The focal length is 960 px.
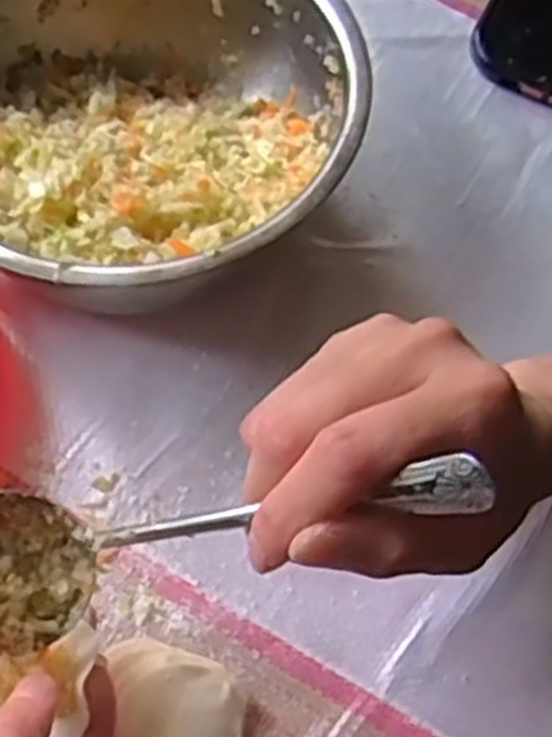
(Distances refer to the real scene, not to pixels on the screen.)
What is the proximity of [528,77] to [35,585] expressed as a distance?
0.337m

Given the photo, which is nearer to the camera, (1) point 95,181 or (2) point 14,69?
(1) point 95,181

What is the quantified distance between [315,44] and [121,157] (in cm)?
9.6

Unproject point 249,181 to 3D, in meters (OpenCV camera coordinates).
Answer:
(-0.011, -0.076, 0.398)

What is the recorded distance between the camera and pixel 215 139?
0.415m

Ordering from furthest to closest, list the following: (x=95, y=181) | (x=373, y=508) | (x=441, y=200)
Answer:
1. (x=441, y=200)
2. (x=95, y=181)
3. (x=373, y=508)

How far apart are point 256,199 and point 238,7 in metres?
0.110

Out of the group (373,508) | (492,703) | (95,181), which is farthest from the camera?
(95,181)

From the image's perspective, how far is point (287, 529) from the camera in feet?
0.797

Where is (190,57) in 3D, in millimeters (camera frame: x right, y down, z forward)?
(-41, -148, 470)

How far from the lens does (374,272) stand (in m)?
0.428

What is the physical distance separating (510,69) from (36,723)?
1.217 feet

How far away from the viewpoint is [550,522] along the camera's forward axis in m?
0.373

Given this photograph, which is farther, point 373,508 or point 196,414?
point 196,414

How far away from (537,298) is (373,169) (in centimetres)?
9.4

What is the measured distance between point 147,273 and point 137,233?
0.099 ft

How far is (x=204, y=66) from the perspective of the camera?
0.469 metres

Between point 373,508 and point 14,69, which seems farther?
point 14,69

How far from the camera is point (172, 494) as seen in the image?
37.7 centimetres

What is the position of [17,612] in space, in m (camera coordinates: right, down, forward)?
(-0.080, 0.075, 0.293)

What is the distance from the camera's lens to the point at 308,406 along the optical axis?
0.253m

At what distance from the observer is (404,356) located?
0.857ft

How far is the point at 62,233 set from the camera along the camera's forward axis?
1.185ft
